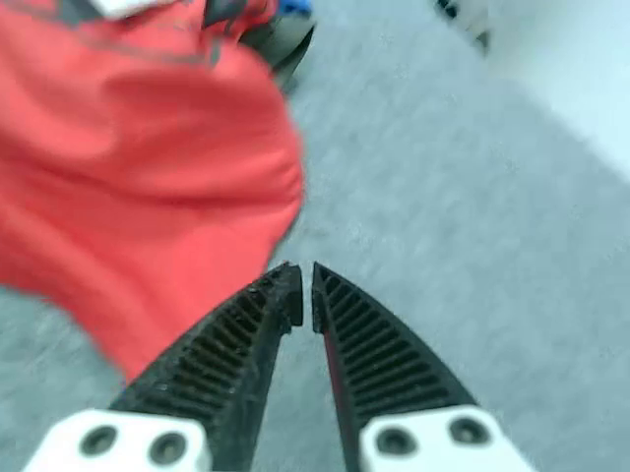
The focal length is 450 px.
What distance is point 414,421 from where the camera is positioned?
0.08 metres

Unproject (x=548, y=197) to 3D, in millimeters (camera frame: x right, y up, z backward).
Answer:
(219, 29, -410)

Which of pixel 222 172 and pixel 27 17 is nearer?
pixel 27 17

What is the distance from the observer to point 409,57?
386 millimetres

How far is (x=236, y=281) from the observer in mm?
220

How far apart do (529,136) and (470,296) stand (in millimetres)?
206

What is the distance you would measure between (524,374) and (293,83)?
10.16 inches

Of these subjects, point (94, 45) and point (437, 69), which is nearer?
point (94, 45)

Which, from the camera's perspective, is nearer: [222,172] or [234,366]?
[234,366]

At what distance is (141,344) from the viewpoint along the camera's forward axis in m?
0.19

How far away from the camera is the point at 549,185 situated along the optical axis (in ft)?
1.38

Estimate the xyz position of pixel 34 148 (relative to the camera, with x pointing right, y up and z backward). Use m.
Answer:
(-0.103, 0.030, -0.168)

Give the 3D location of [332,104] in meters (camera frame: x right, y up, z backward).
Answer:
(0.016, 0.088, -0.317)

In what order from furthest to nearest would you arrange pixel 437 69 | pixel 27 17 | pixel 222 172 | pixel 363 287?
pixel 437 69, pixel 363 287, pixel 222 172, pixel 27 17

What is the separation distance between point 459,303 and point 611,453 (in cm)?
16.9

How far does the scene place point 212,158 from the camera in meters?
0.21

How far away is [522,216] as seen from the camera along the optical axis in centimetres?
38.1

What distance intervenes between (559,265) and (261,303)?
0.34m

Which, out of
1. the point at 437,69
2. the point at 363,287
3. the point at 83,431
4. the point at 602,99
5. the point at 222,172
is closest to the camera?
the point at 83,431

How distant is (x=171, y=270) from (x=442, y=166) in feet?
0.77

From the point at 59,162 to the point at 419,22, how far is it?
13.88 inches

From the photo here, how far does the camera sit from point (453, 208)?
342 mm

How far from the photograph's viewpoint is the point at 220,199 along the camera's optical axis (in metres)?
0.22
